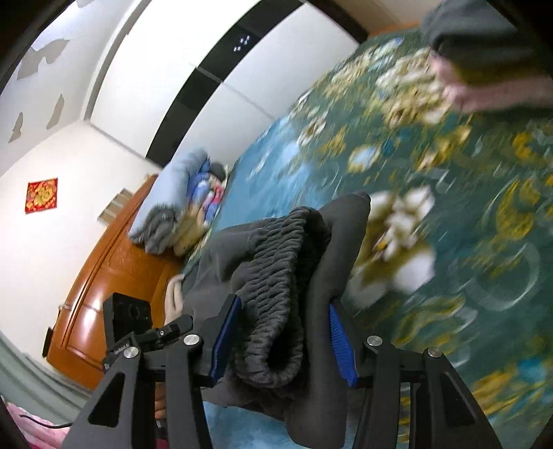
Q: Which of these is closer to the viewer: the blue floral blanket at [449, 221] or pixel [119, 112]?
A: The blue floral blanket at [449, 221]
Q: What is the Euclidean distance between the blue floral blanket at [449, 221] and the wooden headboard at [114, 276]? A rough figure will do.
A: 141cm
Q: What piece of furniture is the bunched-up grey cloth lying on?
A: Bed
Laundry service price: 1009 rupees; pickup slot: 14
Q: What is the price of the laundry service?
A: The laundry service costs 1009 rupees.
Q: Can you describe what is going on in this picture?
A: A black gripper is at a bunched-up dark grey piece of fabric on a bed with a floral cover, with folded fabrics and brown wooden furniture around it.
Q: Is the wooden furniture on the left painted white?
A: No, it's brown.
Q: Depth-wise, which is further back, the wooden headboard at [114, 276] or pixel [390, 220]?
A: The wooden headboard at [114, 276]
